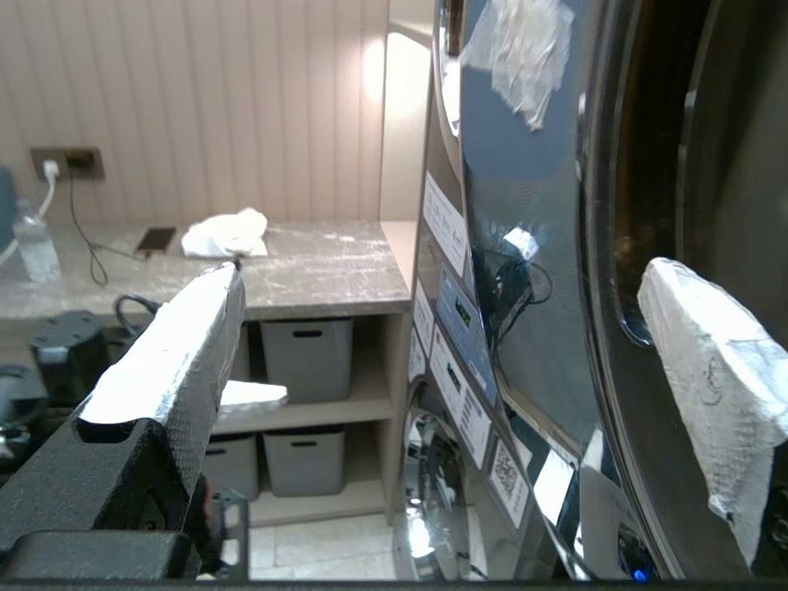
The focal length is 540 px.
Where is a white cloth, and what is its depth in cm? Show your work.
Position in the image: (223, 236)
Endpoints: (183, 234), (265, 231)
Span in pixels = √((265 − 183)² + (234 − 231)²) = 82 px
Physical span ≈ 21.7 cm
Depth = focal length × physical span / span in pixels = 540 × 21.7 / 82 = 142.9 cm
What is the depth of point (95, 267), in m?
1.410
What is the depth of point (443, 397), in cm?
101.5
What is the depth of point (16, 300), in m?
1.267
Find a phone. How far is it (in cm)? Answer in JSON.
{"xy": [158, 236], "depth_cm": 156.4}
